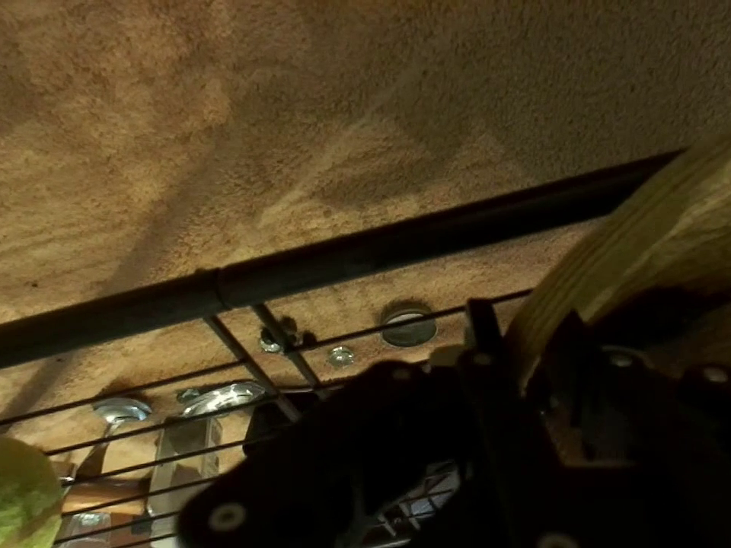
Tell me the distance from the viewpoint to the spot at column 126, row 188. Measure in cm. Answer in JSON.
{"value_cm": 32.2}

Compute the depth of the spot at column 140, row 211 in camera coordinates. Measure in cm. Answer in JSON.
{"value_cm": 33.6}

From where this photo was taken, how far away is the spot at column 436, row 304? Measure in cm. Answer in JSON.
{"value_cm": 42.6}

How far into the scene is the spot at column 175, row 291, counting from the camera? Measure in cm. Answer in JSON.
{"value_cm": 18.3}

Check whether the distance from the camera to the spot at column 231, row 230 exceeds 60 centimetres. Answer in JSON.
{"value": false}

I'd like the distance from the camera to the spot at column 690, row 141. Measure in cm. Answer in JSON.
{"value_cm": 32.5}

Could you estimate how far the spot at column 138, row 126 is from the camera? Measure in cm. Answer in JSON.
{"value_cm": 29.3}

